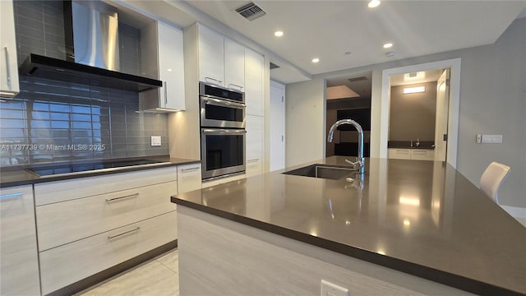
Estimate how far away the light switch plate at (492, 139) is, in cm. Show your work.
Opposite edges: (481, 138), (502, 138)
Actual span ~ 30.2 cm
Span in pixels = 502 - 481 = 21 px
Focal length ~ 220 px
Distance from the camera = focal length * actual span / span in pixels = 220 * 30.2 / 21 = 316.4 cm
